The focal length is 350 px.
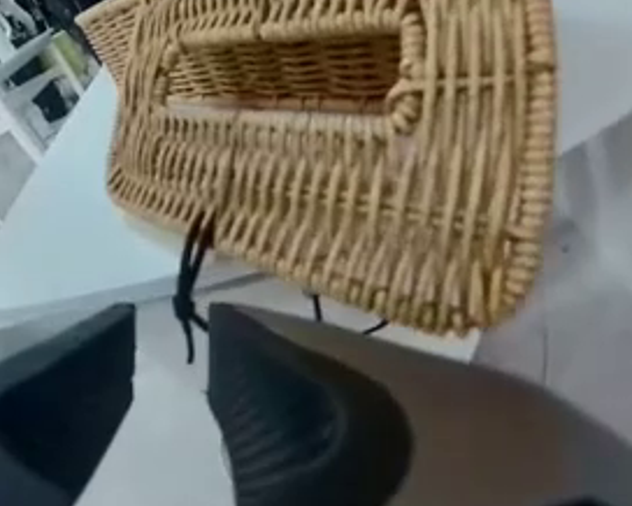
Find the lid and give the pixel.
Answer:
(347, 98)

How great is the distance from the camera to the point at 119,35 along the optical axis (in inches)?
7.62

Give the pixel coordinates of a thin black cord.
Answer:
[184,277]

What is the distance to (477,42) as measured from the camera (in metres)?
0.090

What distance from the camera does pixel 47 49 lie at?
1267mm

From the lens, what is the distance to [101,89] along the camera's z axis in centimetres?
32.9

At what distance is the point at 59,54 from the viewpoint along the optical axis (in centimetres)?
134.9

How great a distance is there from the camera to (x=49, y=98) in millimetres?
2256
